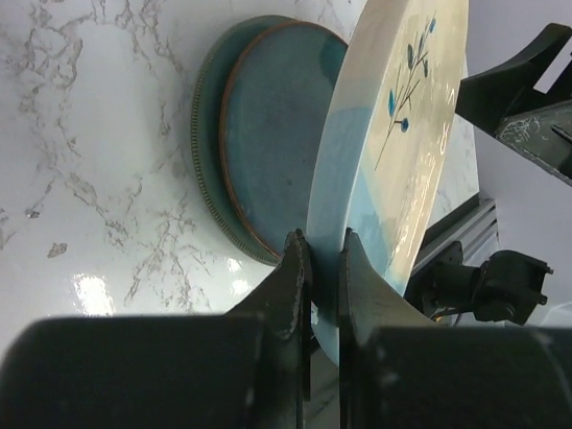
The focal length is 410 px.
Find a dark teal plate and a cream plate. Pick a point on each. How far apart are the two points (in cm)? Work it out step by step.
Dark teal plate: pixel (281, 84), depth: about 35.6 cm
Cream plate: pixel (381, 155), depth: about 17.0 cm
Offset across the image: about 10.2 cm
Depth offset = 35.6 - 17.0 = 18.6 cm
Distance = sqrt(offset across the image^2 + depth offset^2) = sqrt(10.2^2 + 18.6^2) = 21.2 cm
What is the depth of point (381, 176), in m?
0.18
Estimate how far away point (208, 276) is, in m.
0.32
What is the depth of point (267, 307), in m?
0.08
